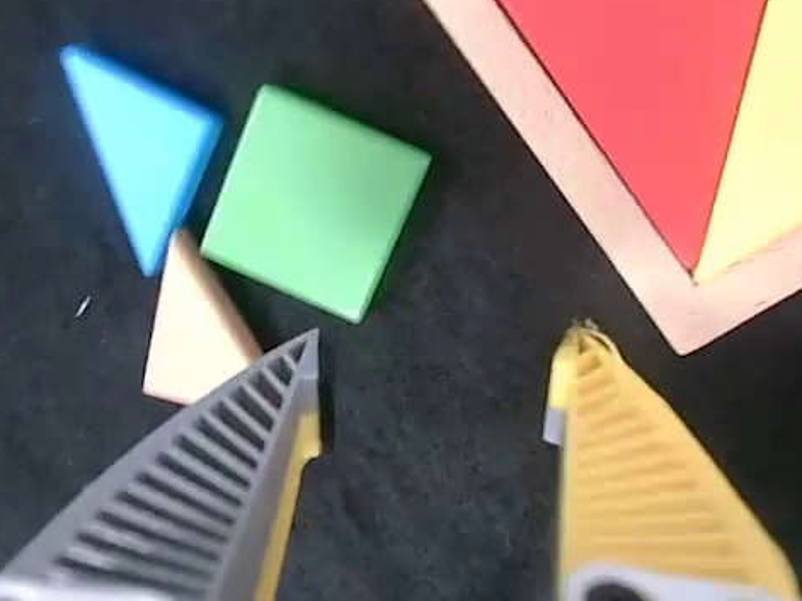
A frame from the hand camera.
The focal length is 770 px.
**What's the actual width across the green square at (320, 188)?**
34 mm

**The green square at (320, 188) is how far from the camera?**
143 mm

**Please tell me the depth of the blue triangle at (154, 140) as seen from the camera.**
147 mm

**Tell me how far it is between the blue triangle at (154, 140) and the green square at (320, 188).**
34 mm

